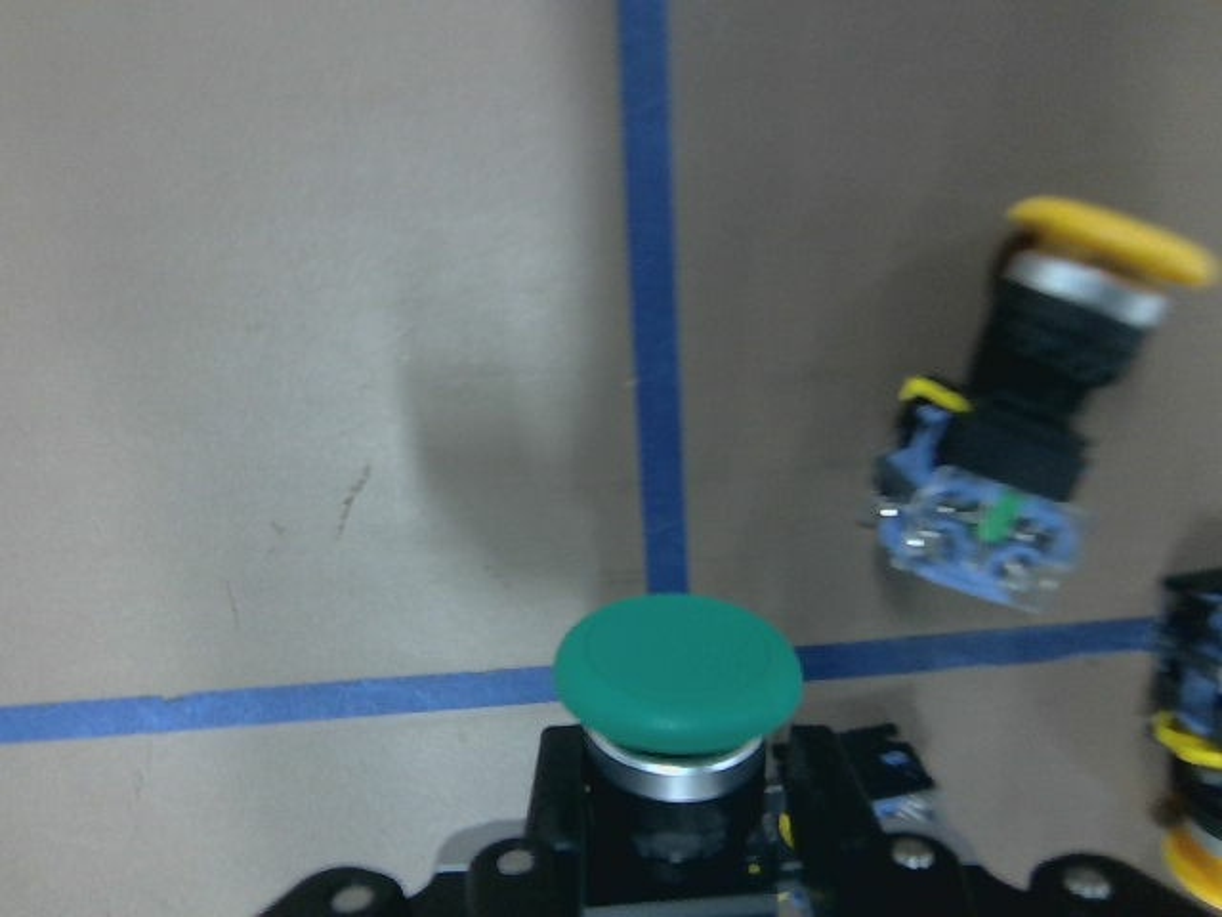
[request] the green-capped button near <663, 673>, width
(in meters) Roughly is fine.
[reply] Around 0.04 meters across.
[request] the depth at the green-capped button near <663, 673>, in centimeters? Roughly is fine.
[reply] Close to 13 centimeters.
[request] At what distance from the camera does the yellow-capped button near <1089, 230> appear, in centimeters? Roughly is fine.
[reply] About 16 centimeters from the camera.
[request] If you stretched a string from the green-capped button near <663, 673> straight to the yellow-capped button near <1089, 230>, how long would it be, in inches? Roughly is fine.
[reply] Just about 4 inches.
